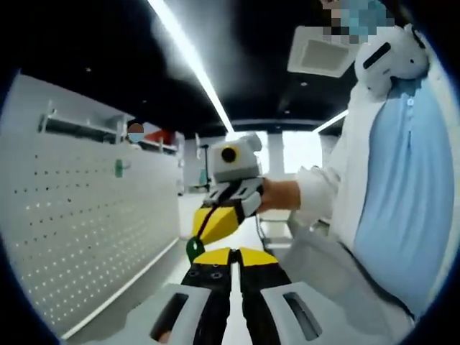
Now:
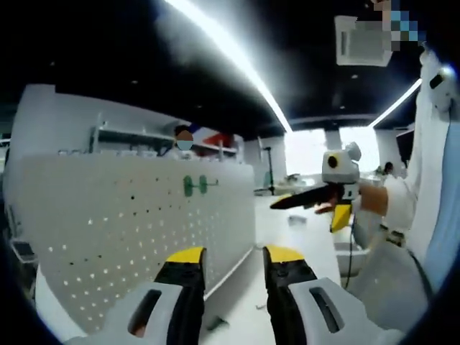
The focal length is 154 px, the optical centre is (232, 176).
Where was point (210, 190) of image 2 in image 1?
[126, 174]
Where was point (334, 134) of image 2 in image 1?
[277, 136]
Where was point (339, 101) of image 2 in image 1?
[285, 106]
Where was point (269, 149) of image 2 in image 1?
[206, 146]
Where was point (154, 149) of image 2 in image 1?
[96, 141]
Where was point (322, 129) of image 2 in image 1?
[265, 132]
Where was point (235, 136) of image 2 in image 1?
[176, 133]
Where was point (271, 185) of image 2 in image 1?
[206, 183]
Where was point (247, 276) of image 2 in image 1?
[169, 264]
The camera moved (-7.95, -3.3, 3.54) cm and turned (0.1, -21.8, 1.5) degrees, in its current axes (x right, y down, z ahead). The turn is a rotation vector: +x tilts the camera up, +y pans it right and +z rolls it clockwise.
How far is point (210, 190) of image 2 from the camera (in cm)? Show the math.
Match in image 1: (126, 174)
Lens distortion: too large to triangulate
Depth by eye ~ 38.3 cm
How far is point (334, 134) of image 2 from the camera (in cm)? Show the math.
Match in image 1: (277, 136)
Lens distortion: too large to triangulate
Depth by eye ~ 430.7 cm
